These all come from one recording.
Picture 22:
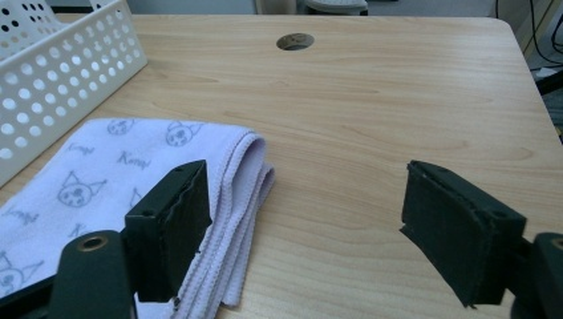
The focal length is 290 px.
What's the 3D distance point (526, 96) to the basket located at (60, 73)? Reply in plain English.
Just about 42.7 cm.
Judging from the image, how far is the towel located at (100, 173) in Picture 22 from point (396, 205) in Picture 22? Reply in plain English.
~20.5 cm
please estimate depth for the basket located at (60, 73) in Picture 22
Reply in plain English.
27.4 cm from the camera.
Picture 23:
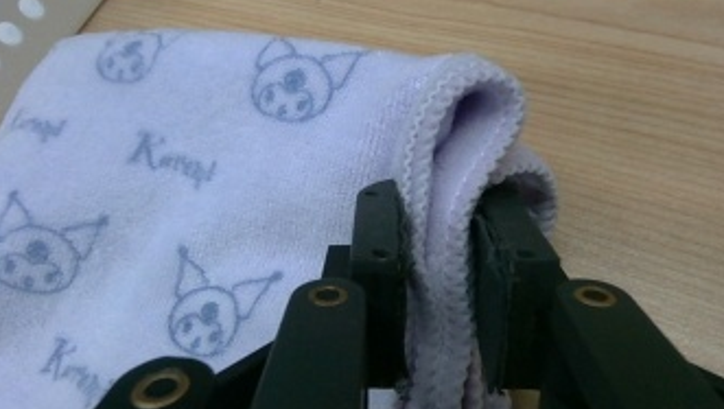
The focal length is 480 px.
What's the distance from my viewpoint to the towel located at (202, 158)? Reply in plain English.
It's roughly 10.4 cm from the lens.
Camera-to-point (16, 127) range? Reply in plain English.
About 14.2 cm.
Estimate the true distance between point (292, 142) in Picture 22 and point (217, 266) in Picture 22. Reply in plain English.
About 12.3 cm.
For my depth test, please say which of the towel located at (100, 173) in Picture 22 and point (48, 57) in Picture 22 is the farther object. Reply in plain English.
Point (48, 57) in Picture 22, by depth.
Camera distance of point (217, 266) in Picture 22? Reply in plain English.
15.7 cm or so.
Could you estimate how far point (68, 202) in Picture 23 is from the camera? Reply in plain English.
About 11.6 cm from the camera.
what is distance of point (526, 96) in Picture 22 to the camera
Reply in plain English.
25.0 cm, roughly.
